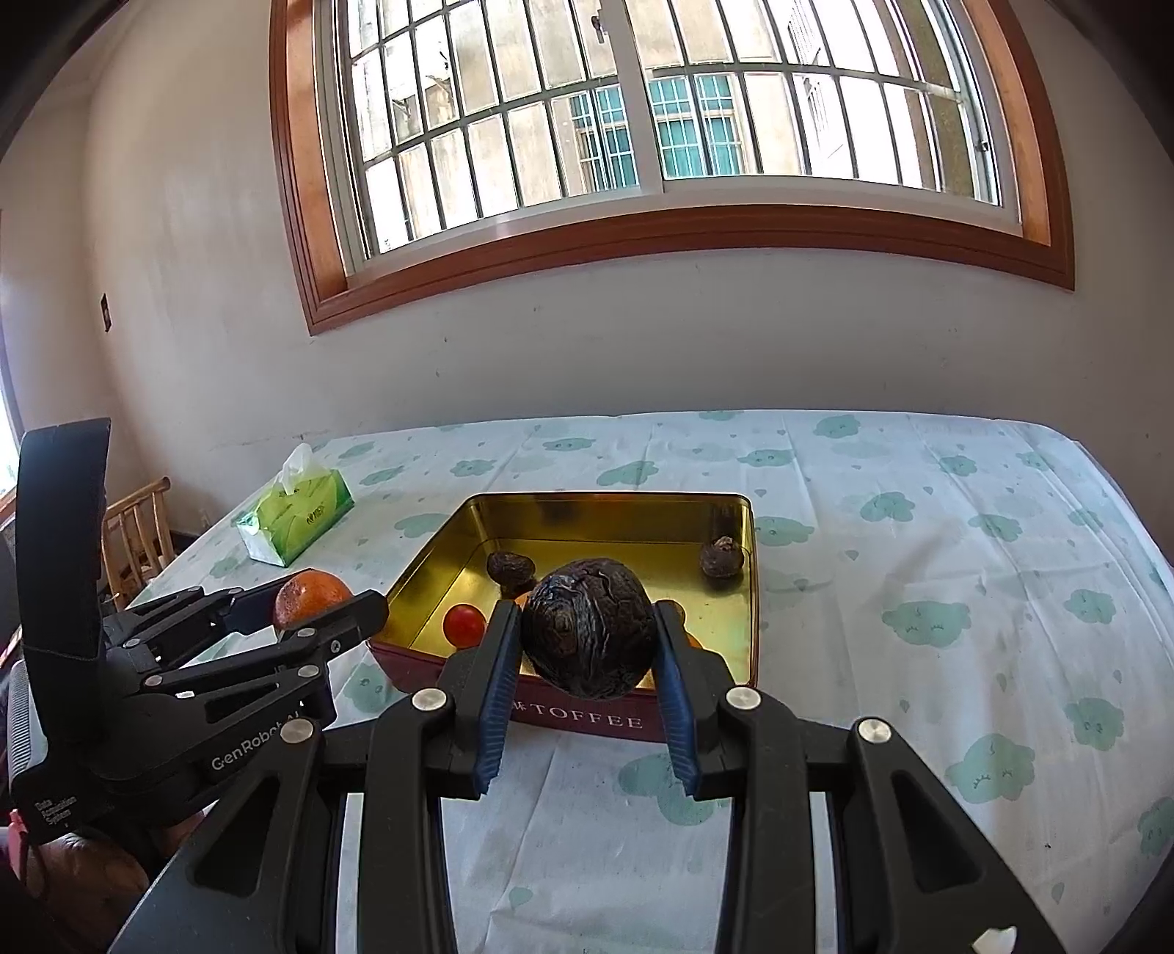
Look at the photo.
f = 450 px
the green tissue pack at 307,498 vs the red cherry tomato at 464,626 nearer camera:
the red cherry tomato
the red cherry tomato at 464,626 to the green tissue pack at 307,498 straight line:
0.32 m
